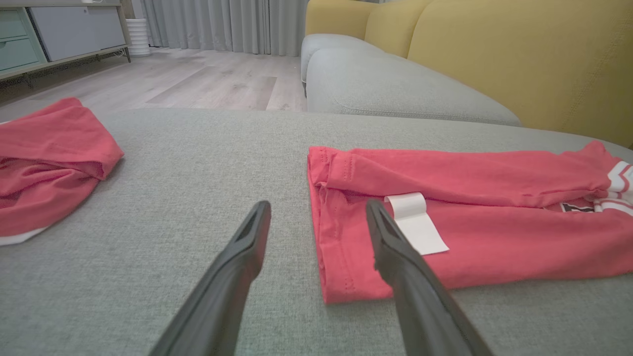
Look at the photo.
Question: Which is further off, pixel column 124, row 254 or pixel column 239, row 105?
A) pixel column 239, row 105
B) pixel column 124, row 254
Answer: A)

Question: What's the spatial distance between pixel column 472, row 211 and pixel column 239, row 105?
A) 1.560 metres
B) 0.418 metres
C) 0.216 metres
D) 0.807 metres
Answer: A)

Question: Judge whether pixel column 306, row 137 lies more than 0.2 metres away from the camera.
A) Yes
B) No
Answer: A)

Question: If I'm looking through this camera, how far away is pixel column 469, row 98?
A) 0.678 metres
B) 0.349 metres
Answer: A)

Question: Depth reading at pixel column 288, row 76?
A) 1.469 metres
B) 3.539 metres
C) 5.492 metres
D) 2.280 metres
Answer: D)

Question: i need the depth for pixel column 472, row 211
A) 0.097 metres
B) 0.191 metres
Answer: B)

